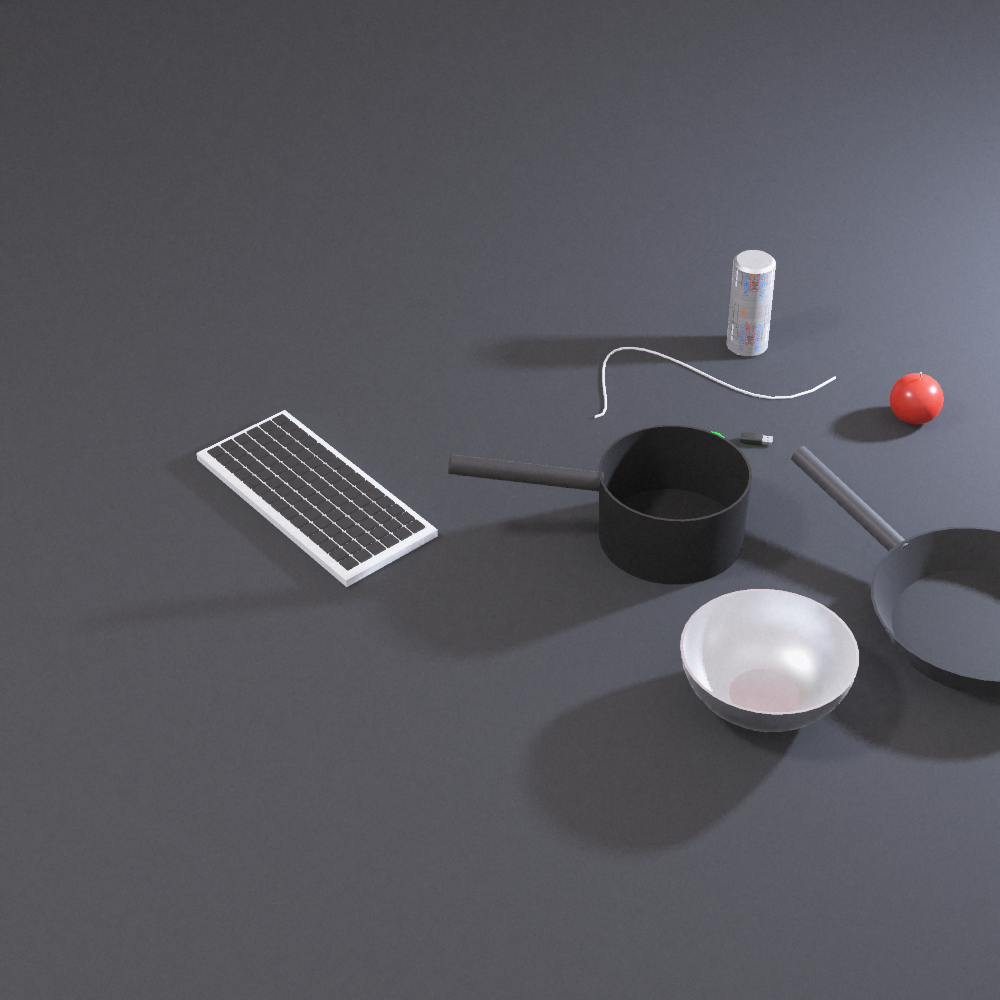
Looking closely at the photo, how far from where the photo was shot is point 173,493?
2.15m

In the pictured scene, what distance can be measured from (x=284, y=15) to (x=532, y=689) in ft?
5.47

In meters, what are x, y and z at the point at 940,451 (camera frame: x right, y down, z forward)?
(0.531, -0.059, 2.189)

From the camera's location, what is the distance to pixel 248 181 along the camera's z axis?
2703mm

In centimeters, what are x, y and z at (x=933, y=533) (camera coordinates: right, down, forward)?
(48.0, 3.7, 200.9)

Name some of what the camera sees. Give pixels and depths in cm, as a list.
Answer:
- keyboard (317, 497): 211.2 cm
- plug (755, 439): 219.7 cm

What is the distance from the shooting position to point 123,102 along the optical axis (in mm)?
2899

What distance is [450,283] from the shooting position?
248.5 cm

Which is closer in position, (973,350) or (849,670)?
(849,670)

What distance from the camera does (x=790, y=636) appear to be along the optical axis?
191.2 centimetres

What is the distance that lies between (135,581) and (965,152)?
1.46 metres

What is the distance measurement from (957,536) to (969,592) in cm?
6.5

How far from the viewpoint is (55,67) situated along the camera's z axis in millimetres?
2996

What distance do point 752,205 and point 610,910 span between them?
127.7cm

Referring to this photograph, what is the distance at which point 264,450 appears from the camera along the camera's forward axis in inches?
85.86

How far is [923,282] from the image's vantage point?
2.47m

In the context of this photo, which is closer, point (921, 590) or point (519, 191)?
point (921, 590)
